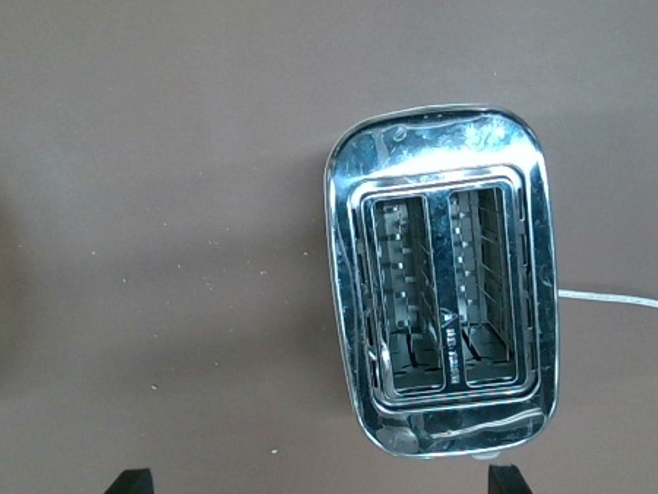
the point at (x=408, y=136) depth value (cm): 37.5
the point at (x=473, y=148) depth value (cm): 37.1
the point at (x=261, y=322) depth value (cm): 58.2
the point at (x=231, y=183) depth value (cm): 56.8
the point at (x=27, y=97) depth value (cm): 57.4
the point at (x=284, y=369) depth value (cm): 58.6
